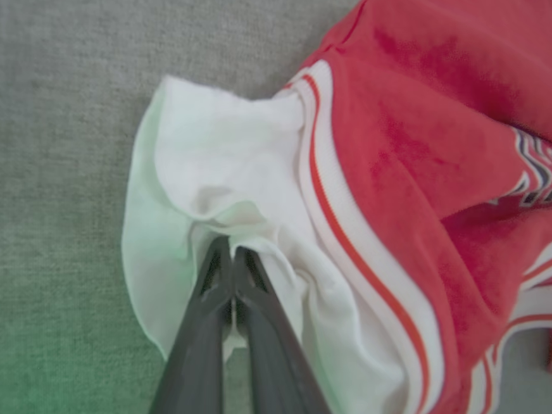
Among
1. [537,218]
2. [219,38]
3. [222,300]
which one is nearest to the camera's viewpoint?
[222,300]

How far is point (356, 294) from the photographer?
0.100 meters

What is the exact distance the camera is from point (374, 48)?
0.120 metres

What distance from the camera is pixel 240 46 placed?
104mm

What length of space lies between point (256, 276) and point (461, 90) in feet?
0.396

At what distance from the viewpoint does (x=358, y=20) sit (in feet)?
0.381

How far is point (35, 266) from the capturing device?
7.6cm

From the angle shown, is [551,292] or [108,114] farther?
[551,292]

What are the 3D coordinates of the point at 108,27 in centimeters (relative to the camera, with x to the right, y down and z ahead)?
(-5.1, -5.6, 8.8)

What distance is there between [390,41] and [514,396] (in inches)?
6.96

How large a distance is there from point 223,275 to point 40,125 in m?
0.066

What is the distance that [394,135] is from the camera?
0.384 ft

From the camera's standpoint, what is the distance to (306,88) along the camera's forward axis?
0.341ft

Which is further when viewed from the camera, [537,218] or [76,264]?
[537,218]

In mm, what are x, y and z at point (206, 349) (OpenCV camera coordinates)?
(-14, 29, 62)

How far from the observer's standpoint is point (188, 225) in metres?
0.089

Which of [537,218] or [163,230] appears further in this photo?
[537,218]

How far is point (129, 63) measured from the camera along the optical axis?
8.9cm

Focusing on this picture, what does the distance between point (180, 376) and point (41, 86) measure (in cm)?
8.5

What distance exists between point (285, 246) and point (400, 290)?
0.038m

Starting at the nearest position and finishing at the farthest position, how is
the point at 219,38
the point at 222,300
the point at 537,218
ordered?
the point at 222,300, the point at 219,38, the point at 537,218

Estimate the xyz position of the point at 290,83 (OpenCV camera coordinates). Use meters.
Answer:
(0.005, -0.043, 0.108)

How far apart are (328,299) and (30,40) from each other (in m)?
0.117
